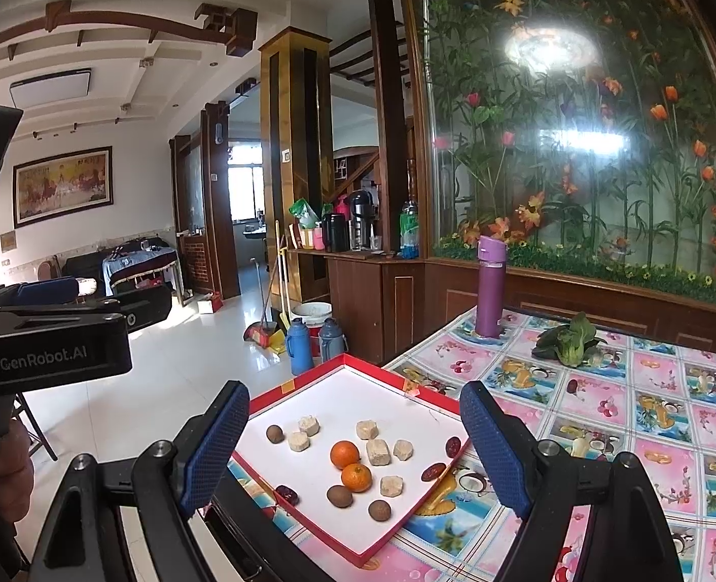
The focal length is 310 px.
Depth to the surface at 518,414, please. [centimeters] 39.8 centimeters.
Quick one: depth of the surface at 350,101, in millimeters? 4047 millimeters.
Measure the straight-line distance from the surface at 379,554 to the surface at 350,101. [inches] 193.5 inches.
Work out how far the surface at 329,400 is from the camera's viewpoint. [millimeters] 448 millimeters.
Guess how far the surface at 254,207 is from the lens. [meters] 5.428 meters.
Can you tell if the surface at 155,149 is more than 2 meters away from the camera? Yes.
